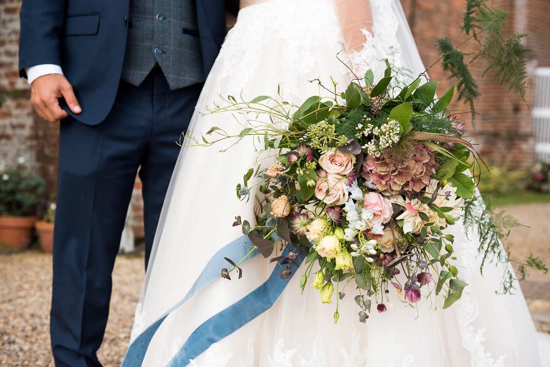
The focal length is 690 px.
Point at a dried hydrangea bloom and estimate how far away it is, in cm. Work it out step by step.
Pixel: (400, 169)
Endpoints: (362, 176), (435, 162)
Size in pixels = √((435 − 362)² + (176 − 162)²) = 74 px
True size ≈ 12.8 cm
Depth = focal length × true size ÷ size in pixels = 690 × 12.8 ÷ 74 = 119.4 cm
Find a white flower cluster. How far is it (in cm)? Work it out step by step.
Pixel: (380, 136)
Endpoints: (361, 146), (399, 129)
Size in pixels = √((399 − 361)² + (146 − 129)²) = 42 px
True size ≈ 7.2 cm
Depth = focal length × true size ÷ size in pixels = 690 × 7.2 ÷ 42 = 118.3 cm
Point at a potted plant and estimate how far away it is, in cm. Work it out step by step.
Pixel: (47, 227)
Endpoints: (43, 251), (52, 193)
Size in pixels = √((52 − 43)² + (251 − 193)²) = 59 px
True size ≈ 25.0 cm
Depth = focal length × true size ÷ size in pixels = 690 × 25.0 ÷ 59 = 292.4 cm
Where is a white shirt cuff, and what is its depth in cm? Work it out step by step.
Pixel: (41, 71)
Endpoints: (27, 74), (60, 68)
Size in pixels = √((60 − 27)² + (74 − 68)²) = 34 px
True size ≈ 7.1 cm
Depth = focal length × true size ÷ size in pixels = 690 × 7.1 ÷ 34 = 144.1 cm
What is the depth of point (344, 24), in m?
1.39
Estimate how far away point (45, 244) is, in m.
2.95
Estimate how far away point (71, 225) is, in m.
1.50
